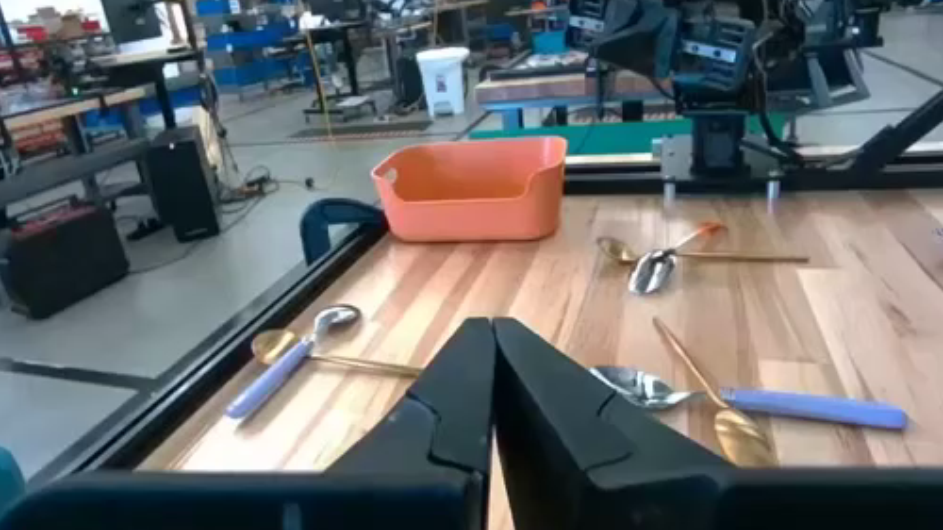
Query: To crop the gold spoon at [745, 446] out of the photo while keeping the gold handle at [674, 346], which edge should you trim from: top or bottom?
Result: bottom
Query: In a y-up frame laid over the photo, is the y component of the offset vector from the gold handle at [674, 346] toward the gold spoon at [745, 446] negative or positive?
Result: negative
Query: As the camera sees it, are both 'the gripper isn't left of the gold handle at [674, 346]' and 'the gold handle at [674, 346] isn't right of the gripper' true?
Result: no
